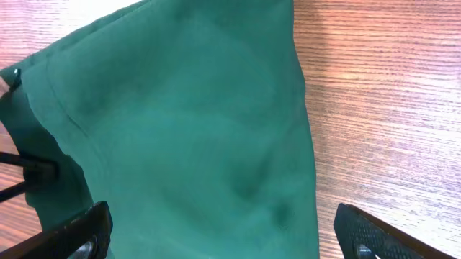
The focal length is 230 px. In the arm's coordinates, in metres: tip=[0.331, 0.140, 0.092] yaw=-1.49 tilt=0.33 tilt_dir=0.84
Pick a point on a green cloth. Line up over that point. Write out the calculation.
Green cloth: at (163, 92)
Where the gripper would land: (256, 150)
Offset right in the picture: about -0.078 m
Offset up in the picture: about 0.043 m
Picture right, in the arm's axes = (cos(yaw), sin(yaw)) = (cos(-1.49), sin(-1.49)) = (0.081, -0.997)
Picture up, in the arm's axes = (-sin(yaw), cos(yaw)) = (0.997, 0.081)
Move = offset right * picture right + offset up * picture up = -0.078 * (0.081, -0.997) + 0.043 * (0.997, 0.081) = (0.037, 0.081) m
Goal = tip + move = (0.331, 0.140) + (0.037, 0.081) = (0.368, 0.221) m
Length of the move = sqrt(0.037^2 + 0.081^2) = 0.089 m
Lined up already (within 0.02 m)? 0.089 >= 0.02, so no
